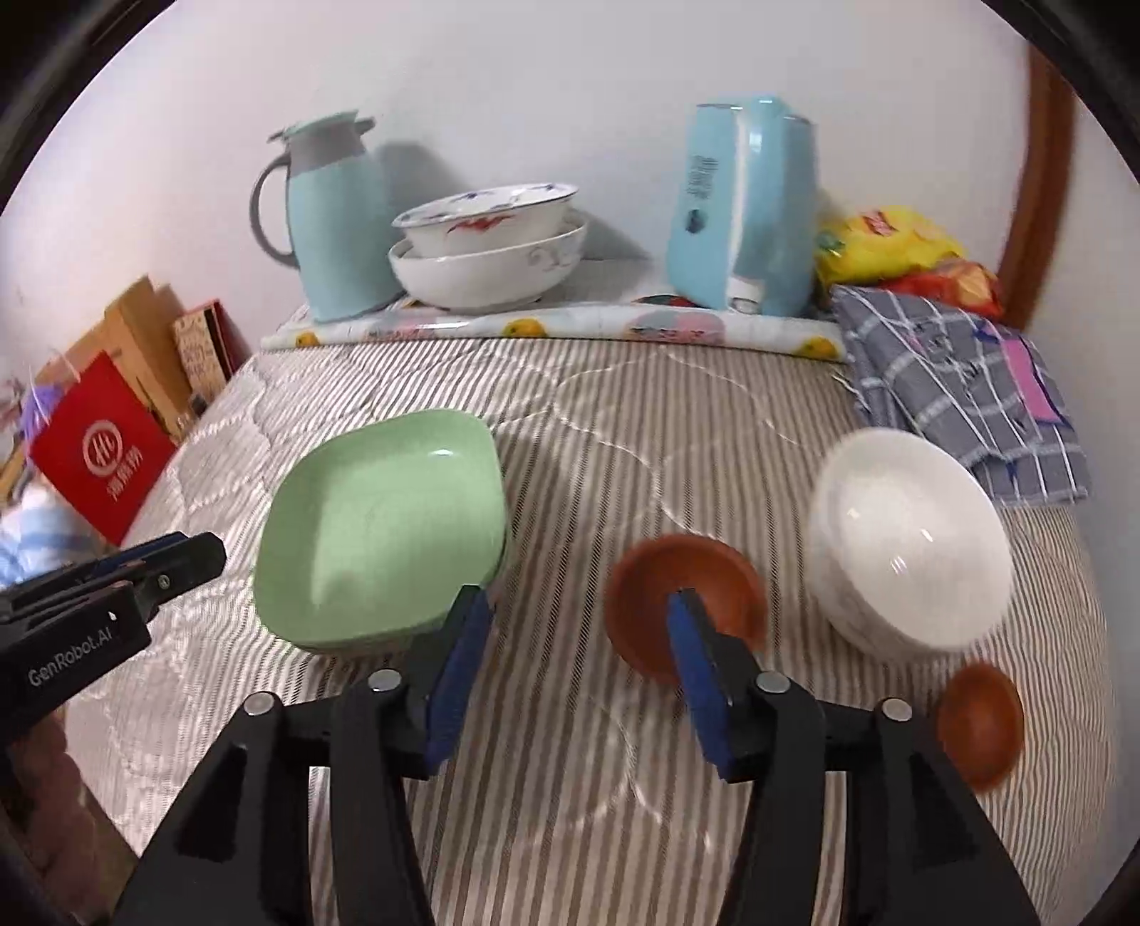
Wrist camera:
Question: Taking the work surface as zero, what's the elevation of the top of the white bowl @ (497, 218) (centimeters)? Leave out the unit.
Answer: 11.2

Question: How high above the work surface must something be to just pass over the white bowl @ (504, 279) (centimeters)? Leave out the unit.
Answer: 7.8

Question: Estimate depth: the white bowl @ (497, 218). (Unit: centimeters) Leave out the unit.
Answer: 30.3

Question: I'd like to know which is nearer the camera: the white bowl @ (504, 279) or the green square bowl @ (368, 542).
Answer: green square bowl

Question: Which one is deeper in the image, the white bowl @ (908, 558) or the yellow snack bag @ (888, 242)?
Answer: yellow snack bag

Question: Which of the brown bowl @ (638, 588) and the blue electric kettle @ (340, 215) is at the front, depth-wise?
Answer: brown bowl

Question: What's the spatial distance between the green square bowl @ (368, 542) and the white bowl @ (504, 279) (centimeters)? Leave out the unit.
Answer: 23.4

